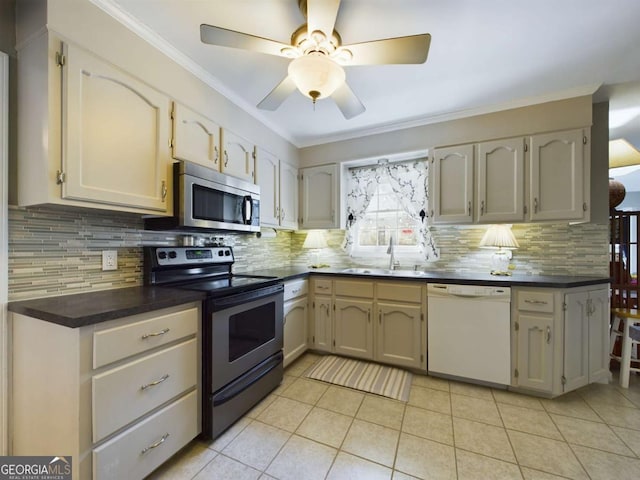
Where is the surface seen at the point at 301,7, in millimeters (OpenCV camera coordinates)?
(-91, -1145, 1308)

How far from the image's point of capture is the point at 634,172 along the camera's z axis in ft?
13.6

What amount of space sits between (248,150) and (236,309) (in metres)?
1.41

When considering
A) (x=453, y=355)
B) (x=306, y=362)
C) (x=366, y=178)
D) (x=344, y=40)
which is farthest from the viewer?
(x=366, y=178)

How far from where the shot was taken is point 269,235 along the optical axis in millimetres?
3035

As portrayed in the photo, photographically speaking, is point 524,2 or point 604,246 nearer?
point 524,2

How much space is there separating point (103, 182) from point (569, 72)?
302 centimetres

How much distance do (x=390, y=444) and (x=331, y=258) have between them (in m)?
2.00

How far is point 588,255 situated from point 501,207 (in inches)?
32.5

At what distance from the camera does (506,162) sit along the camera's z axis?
229cm

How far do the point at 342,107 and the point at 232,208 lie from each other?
3.53 feet

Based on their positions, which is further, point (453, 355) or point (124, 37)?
point (453, 355)

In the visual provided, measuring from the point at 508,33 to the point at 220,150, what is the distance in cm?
197

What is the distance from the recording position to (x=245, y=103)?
7.43ft

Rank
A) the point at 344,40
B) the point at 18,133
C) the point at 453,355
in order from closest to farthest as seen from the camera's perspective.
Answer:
the point at 18,133 → the point at 344,40 → the point at 453,355

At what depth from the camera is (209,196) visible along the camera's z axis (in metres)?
1.83

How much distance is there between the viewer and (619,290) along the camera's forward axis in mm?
2438

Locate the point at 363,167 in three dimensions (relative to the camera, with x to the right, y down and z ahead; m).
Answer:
(0.52, -0.86, 3.16)

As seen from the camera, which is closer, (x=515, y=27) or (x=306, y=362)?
(x=515, y=27)

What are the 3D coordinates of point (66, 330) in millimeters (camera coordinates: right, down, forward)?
(-993, 355, 1040)

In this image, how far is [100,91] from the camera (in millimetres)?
1317

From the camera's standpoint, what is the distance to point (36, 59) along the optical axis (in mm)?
1197

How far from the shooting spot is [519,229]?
8.11ft
